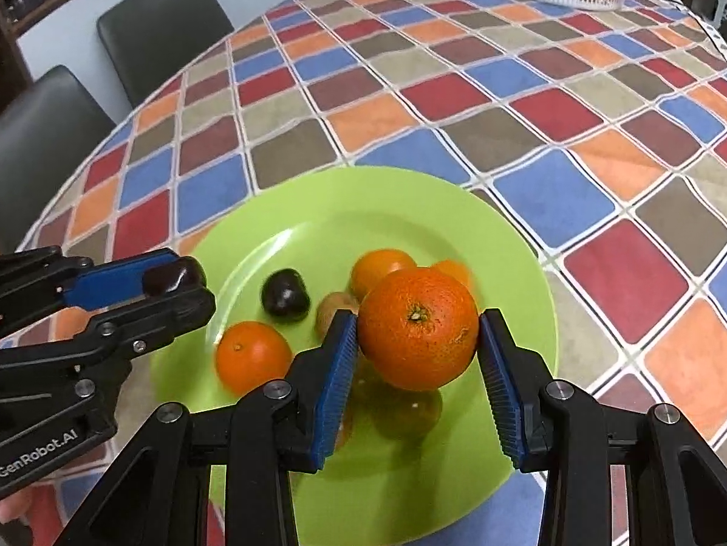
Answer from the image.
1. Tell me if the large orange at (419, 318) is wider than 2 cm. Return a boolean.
True
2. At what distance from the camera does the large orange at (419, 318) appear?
10.7 cm.
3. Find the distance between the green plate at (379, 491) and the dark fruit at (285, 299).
10.5 cm.
